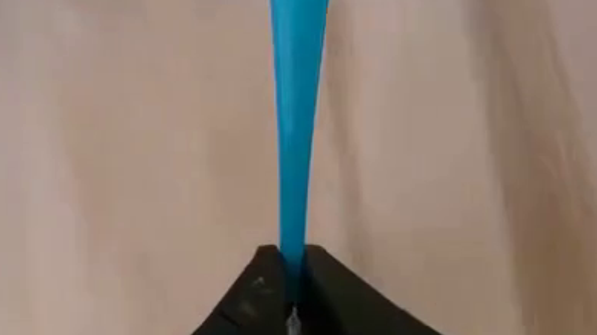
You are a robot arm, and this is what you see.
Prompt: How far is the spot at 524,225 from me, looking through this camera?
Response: 15.5 centimeters

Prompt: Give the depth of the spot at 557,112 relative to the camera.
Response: 15.6 centimeters

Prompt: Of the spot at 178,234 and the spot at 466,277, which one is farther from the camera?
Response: the spot at 178,234

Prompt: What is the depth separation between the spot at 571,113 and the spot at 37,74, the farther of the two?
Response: 5.5 centimeters

